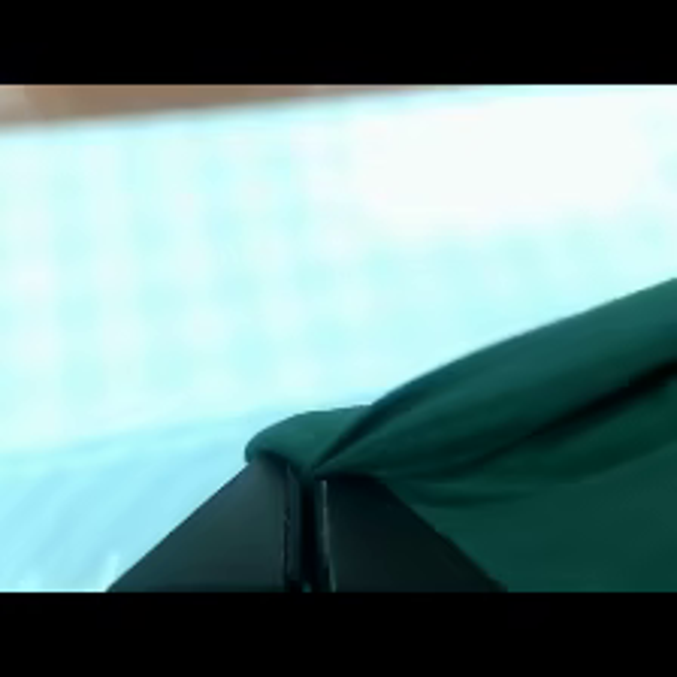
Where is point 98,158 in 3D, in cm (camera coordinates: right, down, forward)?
(-23.3, -20.6, 77.9)

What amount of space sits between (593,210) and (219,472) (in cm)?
50.8

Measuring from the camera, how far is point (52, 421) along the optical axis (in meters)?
0.646

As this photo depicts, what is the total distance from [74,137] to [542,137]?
53.2 cm

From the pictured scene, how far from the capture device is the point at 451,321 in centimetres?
73.1

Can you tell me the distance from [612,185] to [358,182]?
0.965 feet

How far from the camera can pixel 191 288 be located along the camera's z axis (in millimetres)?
720

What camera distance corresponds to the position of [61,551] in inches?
23.60

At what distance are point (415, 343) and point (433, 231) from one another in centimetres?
14.0

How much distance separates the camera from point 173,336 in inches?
27.31

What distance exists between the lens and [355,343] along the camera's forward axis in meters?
0.709

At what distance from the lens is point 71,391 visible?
0.660 metres

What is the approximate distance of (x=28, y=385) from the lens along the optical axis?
0.658 m

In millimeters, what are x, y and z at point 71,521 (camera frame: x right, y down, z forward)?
(-205, 144, 610)

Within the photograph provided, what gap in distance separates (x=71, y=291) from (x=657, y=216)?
63.9cm

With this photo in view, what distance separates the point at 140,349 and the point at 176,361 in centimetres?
3.7

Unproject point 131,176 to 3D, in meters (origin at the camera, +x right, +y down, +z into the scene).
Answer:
(-0.196, -0.185, 0.773)

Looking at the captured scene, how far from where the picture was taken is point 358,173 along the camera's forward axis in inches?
31.67
